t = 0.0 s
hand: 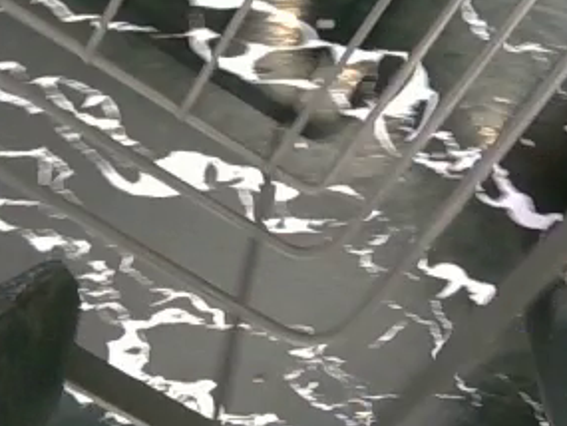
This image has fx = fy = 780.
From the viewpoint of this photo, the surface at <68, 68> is 24.3 centimetres away.
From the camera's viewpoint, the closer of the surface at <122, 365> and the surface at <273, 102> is the surface at <273, 102>.
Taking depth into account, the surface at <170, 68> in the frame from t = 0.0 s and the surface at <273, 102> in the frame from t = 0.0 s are 3.4 centimetres apart.
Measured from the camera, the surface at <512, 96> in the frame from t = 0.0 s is 23.2 centimetres away.
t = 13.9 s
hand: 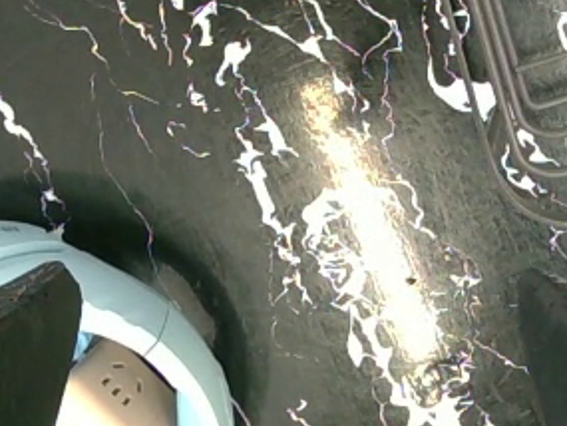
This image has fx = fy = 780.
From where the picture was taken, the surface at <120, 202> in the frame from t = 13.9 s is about 36.5 centimetres away.
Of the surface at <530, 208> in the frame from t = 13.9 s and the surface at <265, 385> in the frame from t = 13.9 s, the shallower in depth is the surface at <530, 208> in the frame from t = 13.9 s.
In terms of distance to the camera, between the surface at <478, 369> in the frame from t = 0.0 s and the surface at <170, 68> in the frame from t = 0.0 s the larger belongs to the surface at <478, 369> in the frame from t = 0.0 s.
